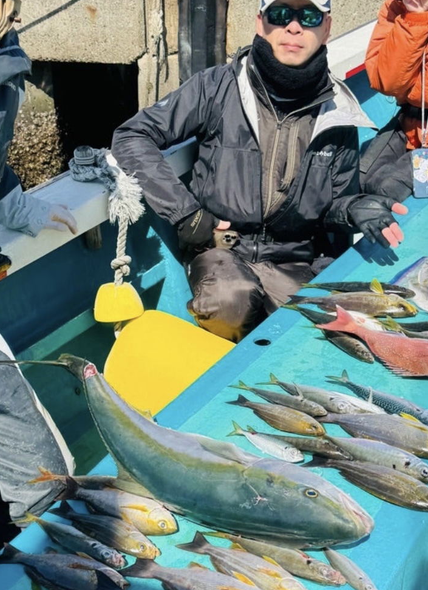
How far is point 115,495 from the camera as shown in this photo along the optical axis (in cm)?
175

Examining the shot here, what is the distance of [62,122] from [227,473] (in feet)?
29.9

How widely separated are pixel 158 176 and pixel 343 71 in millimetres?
1677

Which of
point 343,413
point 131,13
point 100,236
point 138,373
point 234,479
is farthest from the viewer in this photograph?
point 131,13

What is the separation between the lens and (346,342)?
7.54 feet

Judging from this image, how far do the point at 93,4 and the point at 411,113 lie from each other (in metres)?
5.71

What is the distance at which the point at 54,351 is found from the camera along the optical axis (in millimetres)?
3224

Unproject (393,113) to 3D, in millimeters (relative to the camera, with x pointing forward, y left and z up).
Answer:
(4760, -1141, 1151)

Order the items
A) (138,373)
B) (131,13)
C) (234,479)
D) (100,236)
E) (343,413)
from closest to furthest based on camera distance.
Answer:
1. (234,479)
2. (343,413)
3. (138,373)
4. (100,236)
5. (131,13)

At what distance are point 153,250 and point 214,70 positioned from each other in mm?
929

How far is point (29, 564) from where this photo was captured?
1.58m

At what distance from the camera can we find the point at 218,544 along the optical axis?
1.63m

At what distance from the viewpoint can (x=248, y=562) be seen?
5.13 feet

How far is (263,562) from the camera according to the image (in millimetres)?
1564

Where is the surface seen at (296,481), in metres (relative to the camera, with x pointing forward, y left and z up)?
(1.64, -0.17, -0.39)

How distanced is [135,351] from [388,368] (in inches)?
39.0

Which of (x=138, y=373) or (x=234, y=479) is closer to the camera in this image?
(x=234, y=479)

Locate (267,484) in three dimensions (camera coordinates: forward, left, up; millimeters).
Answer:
(1636, -110, -395)

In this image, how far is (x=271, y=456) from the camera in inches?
73.1

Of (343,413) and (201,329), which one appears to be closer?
(343,413)

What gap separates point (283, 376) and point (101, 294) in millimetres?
1069

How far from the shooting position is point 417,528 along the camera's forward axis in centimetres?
168

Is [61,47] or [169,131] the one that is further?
[61,47]
